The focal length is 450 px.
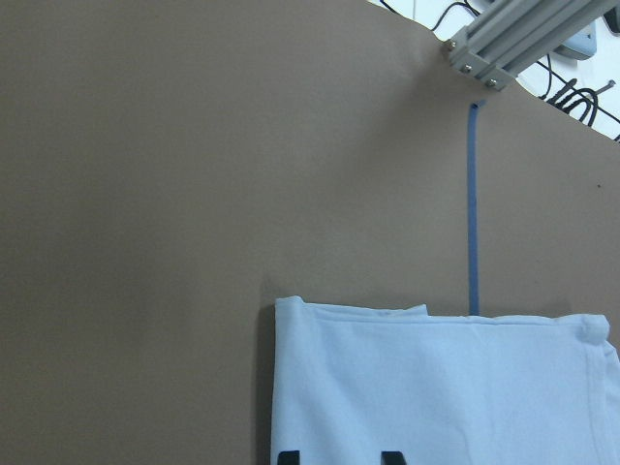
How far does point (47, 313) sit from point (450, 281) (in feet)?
0.880

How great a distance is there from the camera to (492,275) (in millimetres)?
369

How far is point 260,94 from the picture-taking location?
0.318m

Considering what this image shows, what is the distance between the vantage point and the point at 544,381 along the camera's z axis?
0.359 metres

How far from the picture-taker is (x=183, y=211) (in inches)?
10.50

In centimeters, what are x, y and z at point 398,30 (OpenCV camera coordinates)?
(8.0, -18.6, 41.0)

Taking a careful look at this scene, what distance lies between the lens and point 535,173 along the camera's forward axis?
441 mm

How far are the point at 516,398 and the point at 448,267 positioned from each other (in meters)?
0.110

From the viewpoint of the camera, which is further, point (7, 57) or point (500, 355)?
point (500, 355)

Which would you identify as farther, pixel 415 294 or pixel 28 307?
pixel 415 294

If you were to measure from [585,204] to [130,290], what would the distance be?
0.447m

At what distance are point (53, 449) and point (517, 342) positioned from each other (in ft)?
1.053

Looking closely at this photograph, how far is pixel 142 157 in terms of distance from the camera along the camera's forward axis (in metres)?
0.265

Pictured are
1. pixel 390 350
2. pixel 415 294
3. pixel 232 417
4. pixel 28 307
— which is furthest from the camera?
pixel 415 294

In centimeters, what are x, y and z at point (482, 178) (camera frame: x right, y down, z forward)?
(15.4, -5.0, 40.2)

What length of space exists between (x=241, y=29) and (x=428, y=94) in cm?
17.4

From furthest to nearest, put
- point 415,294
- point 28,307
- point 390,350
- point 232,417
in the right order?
point 415,294 > point 390,350 > point 232,417 > point 28,307

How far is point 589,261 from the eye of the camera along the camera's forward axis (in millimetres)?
438

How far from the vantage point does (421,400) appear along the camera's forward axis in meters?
0.301

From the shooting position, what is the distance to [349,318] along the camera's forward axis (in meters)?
0.294

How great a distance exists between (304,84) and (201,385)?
8.81 inches

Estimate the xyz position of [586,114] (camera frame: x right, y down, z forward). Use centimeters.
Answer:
(35.4, -15.4, 57.5)

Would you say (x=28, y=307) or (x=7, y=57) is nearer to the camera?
(x=28, y=307)
